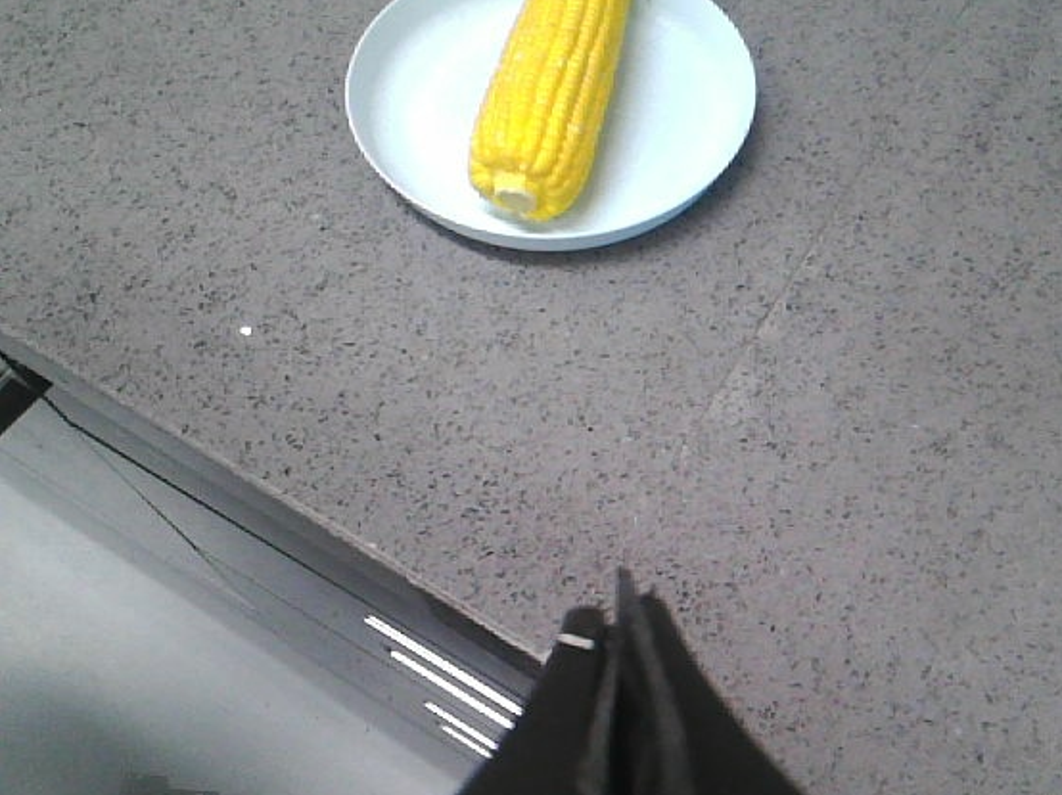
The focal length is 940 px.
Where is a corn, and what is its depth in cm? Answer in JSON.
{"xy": [553, 87], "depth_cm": 38.7}
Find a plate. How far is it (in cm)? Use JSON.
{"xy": [424, 58], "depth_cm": 45.7}
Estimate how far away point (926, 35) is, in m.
0.477
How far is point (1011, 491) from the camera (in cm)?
35.3
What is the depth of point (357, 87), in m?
0.429
